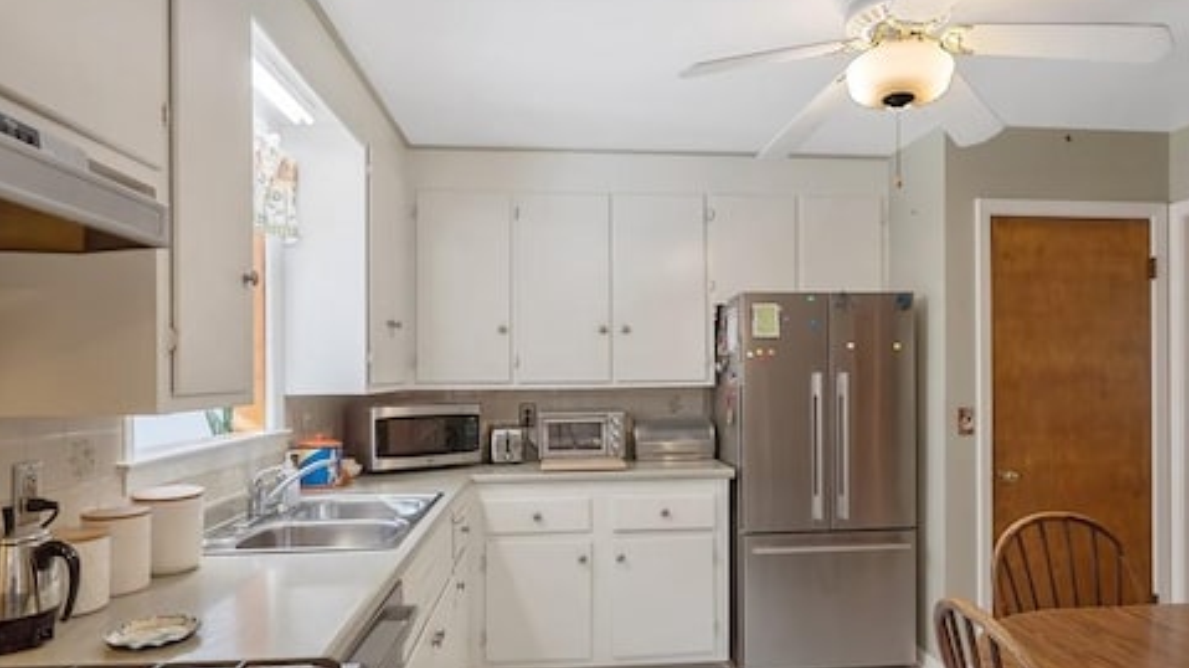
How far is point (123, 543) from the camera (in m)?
1.434
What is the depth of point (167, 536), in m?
1.595
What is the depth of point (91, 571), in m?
1.320
